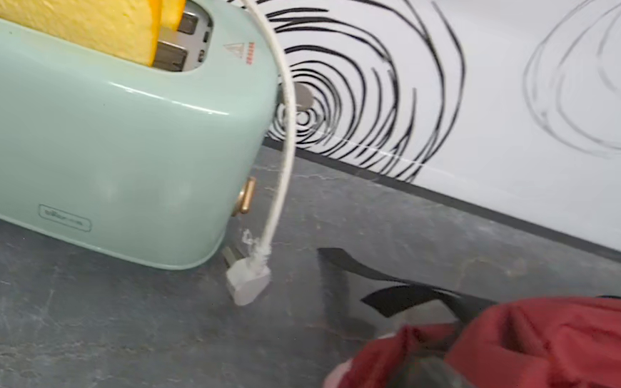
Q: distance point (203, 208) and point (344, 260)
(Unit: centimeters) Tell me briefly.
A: Somewhere around 16.9 cm.
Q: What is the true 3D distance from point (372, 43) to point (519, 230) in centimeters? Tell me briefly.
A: ~24.3 cm
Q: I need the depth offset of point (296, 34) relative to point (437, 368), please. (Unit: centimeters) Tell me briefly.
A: Just about 36.2 cm.
